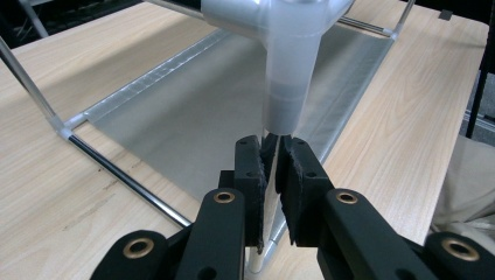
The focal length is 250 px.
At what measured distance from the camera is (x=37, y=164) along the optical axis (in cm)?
26.7

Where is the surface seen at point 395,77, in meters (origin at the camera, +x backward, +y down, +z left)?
(-0.385, -0.096, -0.226)

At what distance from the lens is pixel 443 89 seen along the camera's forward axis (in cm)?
37.1

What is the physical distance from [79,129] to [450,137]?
1.480 ft

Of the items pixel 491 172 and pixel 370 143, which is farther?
pixel 491 172

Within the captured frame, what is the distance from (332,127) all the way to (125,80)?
29.2 cm

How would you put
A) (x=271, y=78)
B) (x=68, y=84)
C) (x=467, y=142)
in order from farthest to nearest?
(x=467, y=142)
(x=68, y=84)
(x=271, y=78)

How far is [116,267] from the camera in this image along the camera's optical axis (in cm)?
5.0

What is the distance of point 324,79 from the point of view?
1.231ft

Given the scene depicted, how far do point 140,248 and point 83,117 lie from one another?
31.3 cm

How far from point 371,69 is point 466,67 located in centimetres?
15.9

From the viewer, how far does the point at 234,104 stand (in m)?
0.337

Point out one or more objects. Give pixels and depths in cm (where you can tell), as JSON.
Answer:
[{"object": "thin upright tube", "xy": [270, 175], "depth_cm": 9.7}, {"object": "like sheet", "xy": [193, 105], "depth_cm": 33.2}, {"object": "clear corner joint", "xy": [286, 64]}]

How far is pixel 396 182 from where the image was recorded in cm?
26.7

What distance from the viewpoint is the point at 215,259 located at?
5.1 centimetres

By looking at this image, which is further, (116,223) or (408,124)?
(408,124)

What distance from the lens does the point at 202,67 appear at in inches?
15.21

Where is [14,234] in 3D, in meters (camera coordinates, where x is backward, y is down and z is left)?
(-0.220, 0.082, 0.204)
